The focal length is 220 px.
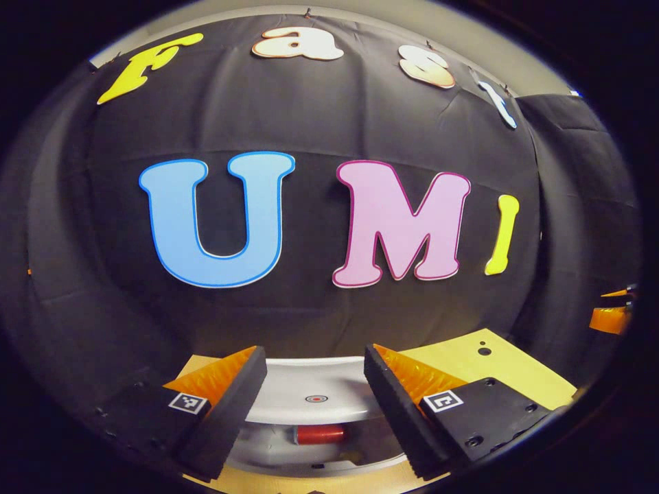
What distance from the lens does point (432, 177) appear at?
0.46m

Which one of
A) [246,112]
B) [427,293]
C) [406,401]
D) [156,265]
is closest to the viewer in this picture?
[406,401]

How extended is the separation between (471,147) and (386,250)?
425 millimetres

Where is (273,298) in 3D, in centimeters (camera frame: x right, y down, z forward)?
(-12.4, 13.1, 46.5)

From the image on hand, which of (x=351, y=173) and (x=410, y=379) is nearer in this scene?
(x=410, y=379)

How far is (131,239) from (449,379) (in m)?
0.59

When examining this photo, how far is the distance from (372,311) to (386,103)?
57.8 cm

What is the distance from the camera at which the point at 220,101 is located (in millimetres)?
318

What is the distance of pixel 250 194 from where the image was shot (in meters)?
0.39

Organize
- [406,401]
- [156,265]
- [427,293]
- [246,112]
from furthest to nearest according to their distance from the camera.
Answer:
[427,293]
[156,265]
[246,112]
[406,401]

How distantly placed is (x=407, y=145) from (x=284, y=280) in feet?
1.44

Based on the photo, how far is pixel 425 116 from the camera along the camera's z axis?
41.4 cm

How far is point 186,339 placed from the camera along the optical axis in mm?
456

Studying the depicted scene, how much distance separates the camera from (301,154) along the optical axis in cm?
39.0

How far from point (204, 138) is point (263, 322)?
487 mm

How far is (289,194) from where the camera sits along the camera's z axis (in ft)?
1.34

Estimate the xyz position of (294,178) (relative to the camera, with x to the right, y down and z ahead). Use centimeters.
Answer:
(-6.6, -15.2, 40.1)

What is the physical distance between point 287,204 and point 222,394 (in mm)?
385

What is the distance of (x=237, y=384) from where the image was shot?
8.2cm

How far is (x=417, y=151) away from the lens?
1.423 ft

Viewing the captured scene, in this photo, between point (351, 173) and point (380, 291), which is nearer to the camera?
point (351, 173)

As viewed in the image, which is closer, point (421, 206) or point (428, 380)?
point (428, 380)

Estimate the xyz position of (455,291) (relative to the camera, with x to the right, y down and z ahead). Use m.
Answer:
(0.385, 0.150, 0.576)
